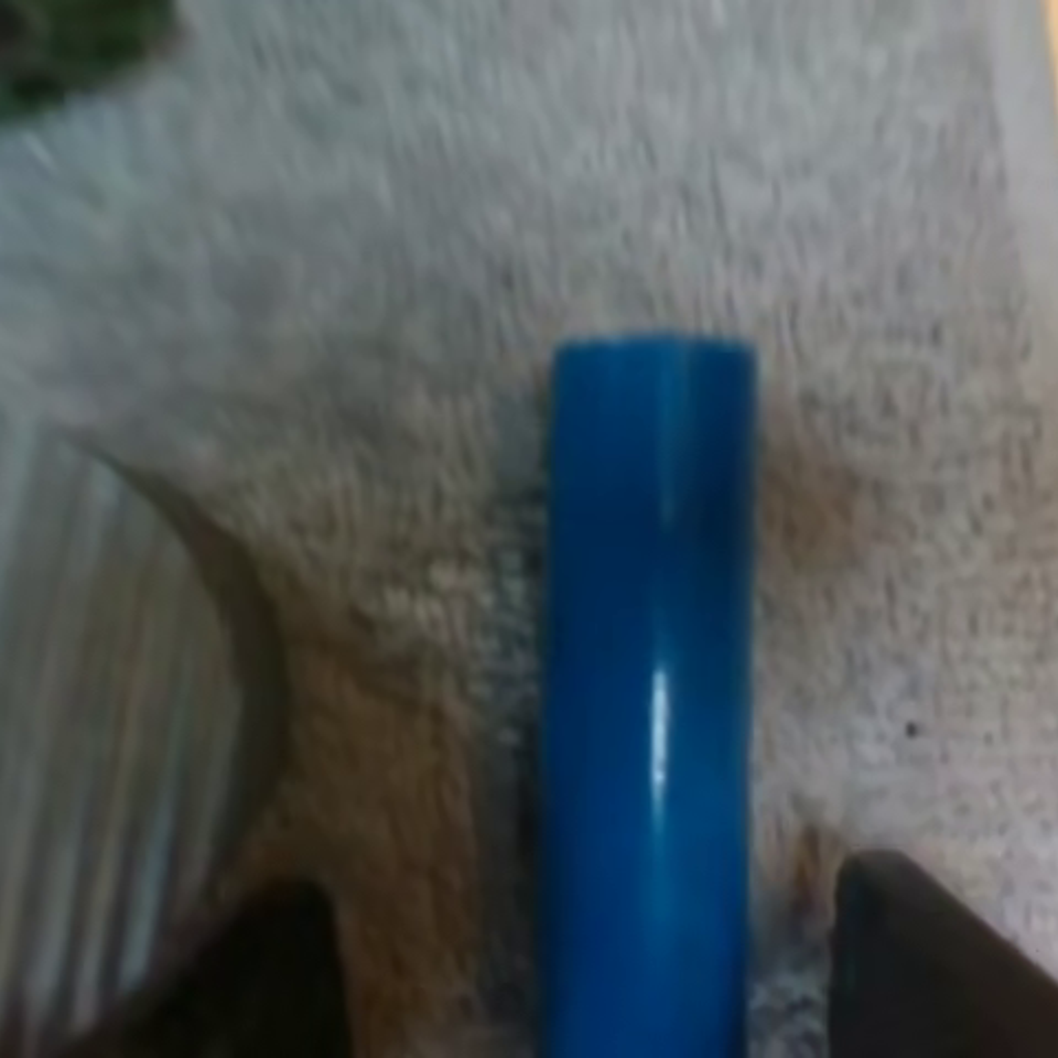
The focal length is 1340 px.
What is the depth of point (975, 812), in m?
0.121
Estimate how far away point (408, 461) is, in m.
0.119
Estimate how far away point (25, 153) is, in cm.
11.8
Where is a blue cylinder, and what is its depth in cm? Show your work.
Position in the image: (646, 715)
Opposite edges: (546, 695), (748, 698)
Apparent span = √((748 − 546)² + (698 − 695)²) = 202 px
Physical span ≈ 1.6 cm
Depth = focal length × physical span / apparent span = 1340 × 1.6 / 202 = 10.6 cm
